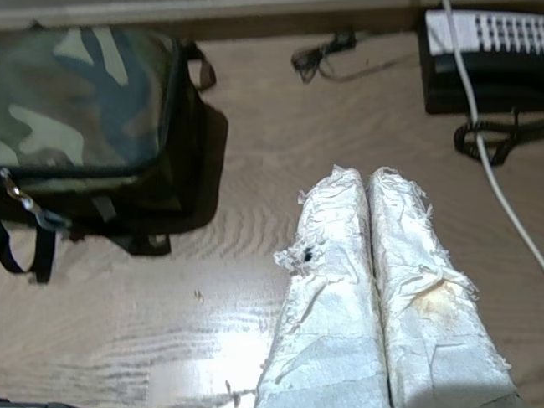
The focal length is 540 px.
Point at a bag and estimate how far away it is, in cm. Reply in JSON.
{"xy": [50, 121], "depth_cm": 61.7}
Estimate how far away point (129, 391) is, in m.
0.67
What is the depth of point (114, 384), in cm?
67.6
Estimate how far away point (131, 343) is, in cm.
69.4
